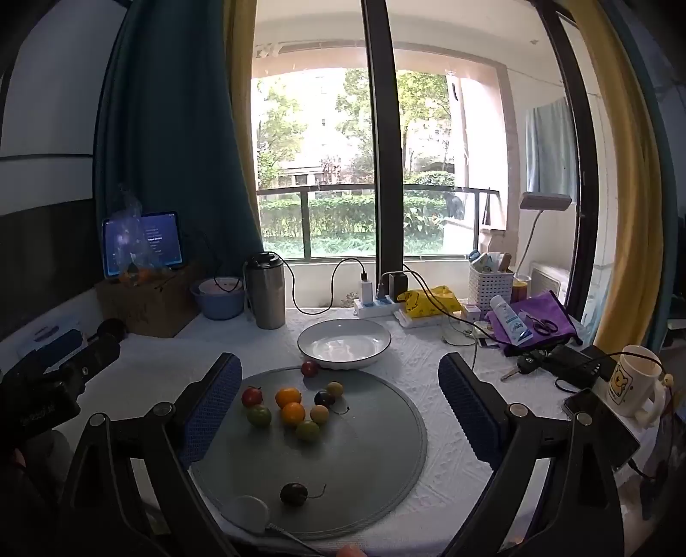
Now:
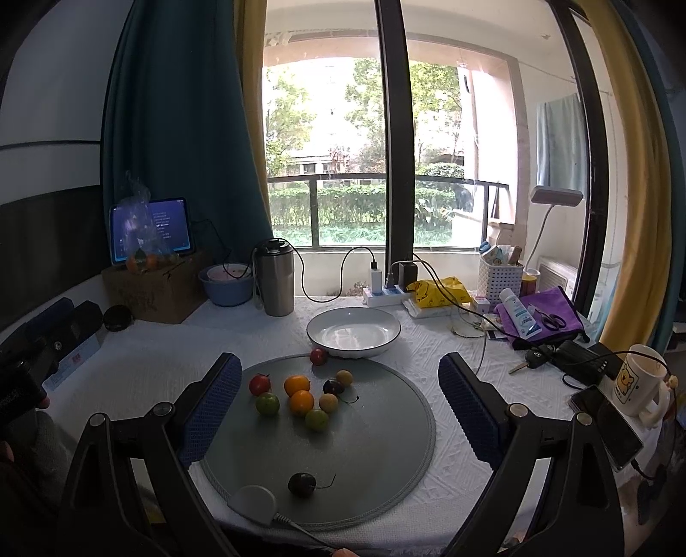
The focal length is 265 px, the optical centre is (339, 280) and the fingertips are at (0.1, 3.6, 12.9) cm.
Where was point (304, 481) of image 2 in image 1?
[296, 491]
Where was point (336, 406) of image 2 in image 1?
[327, 417]
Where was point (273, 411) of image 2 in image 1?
[265, 422]
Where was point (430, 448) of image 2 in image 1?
[421, 457]
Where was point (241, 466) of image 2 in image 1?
[234, 477]
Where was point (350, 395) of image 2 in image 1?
[341, 406]
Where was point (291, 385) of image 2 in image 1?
[282, 397]
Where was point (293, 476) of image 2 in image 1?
[285, 486]
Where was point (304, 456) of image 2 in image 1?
[295, 467]
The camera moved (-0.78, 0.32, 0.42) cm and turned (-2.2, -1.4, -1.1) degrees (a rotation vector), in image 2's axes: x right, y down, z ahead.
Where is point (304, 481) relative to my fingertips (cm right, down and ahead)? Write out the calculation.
Same point in image 1: (296, 491)
Lens distortion: too large to triangulate
Depth ≈ 19.8 cm
Right of the camera ≈ -3.3 cm
Down from the camera ≈ 19.3 cm
Offset = (right, down, depth) − fingertips = (-3.3, 19.3, 19.8) − (0.1, 3.6, 12.9) = (-3.4, 15.7, 6.9) cm
Between the fingers? no
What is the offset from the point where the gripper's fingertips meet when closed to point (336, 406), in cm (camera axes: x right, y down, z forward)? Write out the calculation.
Same point in image 1: (327, 417)
Lens distortion: too large to triangulate
Depth ≈ 31.8 cm
Right of the camera ≈ -0.3 cm
Down from the camera ≈ 16.5 cm
Offset = (right, down, depth) − fingertips = (-0.3, 16.5, 31.8) − (0.1, 3.6, 12.9) = (-0.4, 12.9, 18.9) cm
Between the fingers? no
